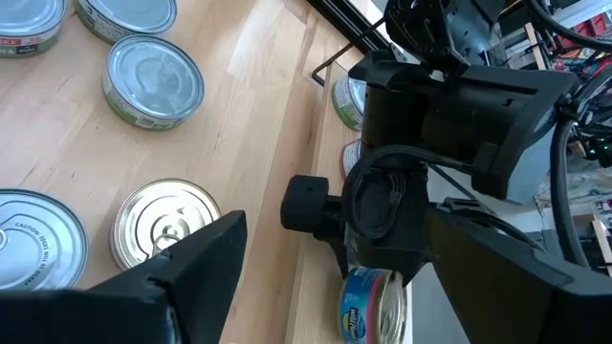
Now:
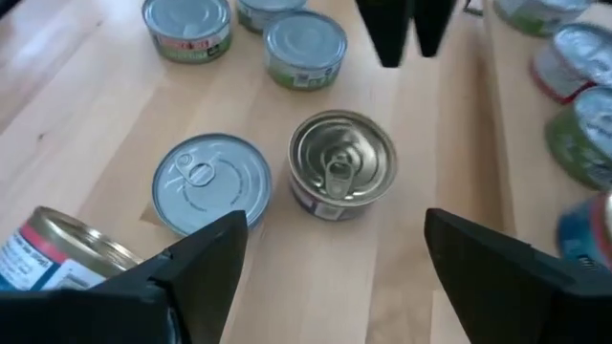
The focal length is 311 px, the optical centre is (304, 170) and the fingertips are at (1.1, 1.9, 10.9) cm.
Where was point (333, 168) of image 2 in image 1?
[160, 243]
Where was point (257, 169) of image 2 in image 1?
[69, 236]
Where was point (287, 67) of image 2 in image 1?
[131, 107]
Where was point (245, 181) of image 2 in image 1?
[51, 250]
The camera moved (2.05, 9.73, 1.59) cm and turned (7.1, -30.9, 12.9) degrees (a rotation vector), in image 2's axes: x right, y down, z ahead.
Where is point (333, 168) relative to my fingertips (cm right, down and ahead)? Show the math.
In image 1: (160, 243)
Lens distortion: small
Corrected for the turn = (160, 243) rotated by (-7.1, 30.9, -12.9) degrees = (357, 289)
Shift in y = 289 − 168 = 121 px
Pixels from centre = 289 − 170 = 119 px
Depth = (focal length × move down − pixels from centre × move ahead) ÷ shift = (311 × 9.73 − 119 × 1.59) ÷ 121 = (3026.03 − 189.21) ÷ 121 = 2836.82 ÷ 121 = 23.4 cm
Right of the camera = (x − centre x) × depth ÷ focal length = (333 − 304) × 23.4 ÷ 311 = 2.2 cm
Down from the camera = (y − centre y) × depth ÷ focal length = (168 − 170) × 23.4 ÷ 311 = -0.2 cm
From the fingertips = (right, down, depth) − fingertips = (2.2, -0.2, 23.4) − (1.1, 1.9, 10.9) = (1.1, -2.1, 12.5) cm
Between the fingers? no
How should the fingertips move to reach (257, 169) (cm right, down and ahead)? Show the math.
In image 1: (69, 236)
Lens distortion: small
Corrected for the turn = (69, 236) rotated by (-7.1, 30.9, -12.9) degrees = (285, 287)
Shift in y = 287 − 169 = 118 px
Pixels from centre = 287 − 170 = 117 px
Depth = (focal length × move down − pixels from centre × move ahead) ÷ shift = (311 × 9.73 − 117 × 1.59) ÷ 118 = (3026.03 − 186.03) ÷ 118 = 2840 ÷ 118 = 24.1 cm
Right of the camera = (x − centre x) × depth ÷ focal length = (257 − 304) × 24.1 ÷ 311 = -3.6 cm
Down from the camera = (y − centre y) × depth ÷ focal length = (169 − 170) × 24.1 ÷ 311 = -0.1 cm
From the fingertips = (right, down, depth) − fingertips = (-3.6, -0.1, 24.1) − (1.1, 1.9, 10.9) = (-4.7, -2.0, 13.2) cm
Between the fingers? no
